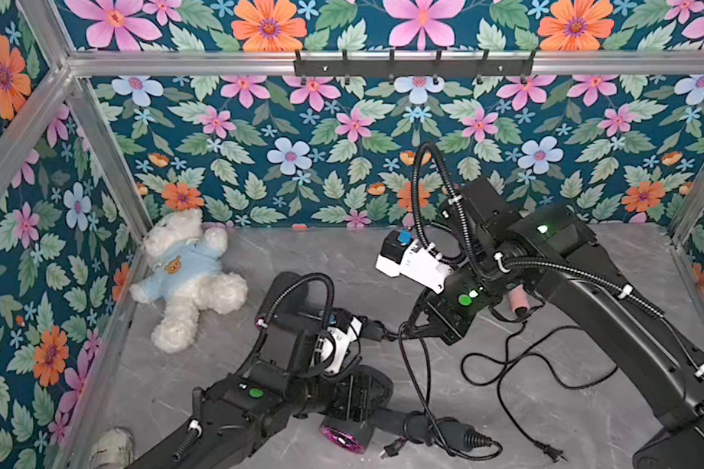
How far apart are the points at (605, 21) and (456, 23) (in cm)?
24.2
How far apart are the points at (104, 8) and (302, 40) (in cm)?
31.3
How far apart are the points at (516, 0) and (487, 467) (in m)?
0.744
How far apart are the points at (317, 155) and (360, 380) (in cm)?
54.6
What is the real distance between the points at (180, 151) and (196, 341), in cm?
38.0
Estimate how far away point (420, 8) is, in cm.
89.1
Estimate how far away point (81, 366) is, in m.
1.033
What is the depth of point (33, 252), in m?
0.907
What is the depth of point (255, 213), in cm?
123.1
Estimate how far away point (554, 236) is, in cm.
54.7
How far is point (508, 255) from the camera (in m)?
0.546
